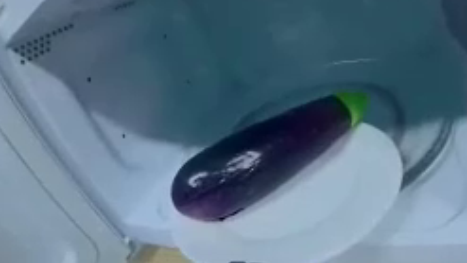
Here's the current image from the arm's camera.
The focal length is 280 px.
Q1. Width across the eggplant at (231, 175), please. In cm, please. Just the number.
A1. 4.1

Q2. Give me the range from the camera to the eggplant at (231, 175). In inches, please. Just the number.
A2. 6.8

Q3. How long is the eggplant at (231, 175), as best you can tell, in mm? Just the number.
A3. 155

